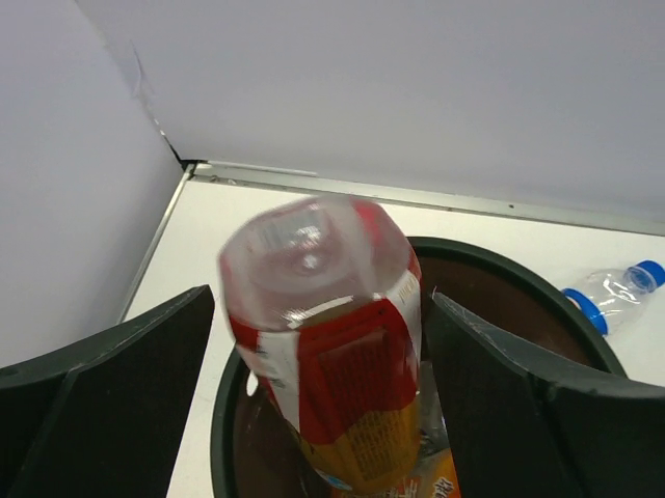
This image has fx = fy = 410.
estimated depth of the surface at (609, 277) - 17 inches.
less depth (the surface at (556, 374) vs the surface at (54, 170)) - The surface at (556, 374).
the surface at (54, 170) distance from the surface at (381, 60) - 14 inches.
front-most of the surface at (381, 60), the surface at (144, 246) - The surface at (381, 60).
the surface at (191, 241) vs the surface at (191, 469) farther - The surface at (191, 241).
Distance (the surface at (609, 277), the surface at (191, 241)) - 20 inches.
